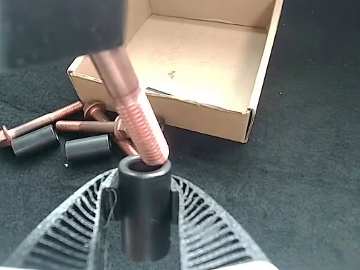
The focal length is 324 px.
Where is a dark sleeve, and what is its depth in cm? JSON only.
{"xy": [144, 216], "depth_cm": 11.8}
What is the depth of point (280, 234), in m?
0.221
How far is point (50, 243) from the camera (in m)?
0.090
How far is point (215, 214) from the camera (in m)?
0.102
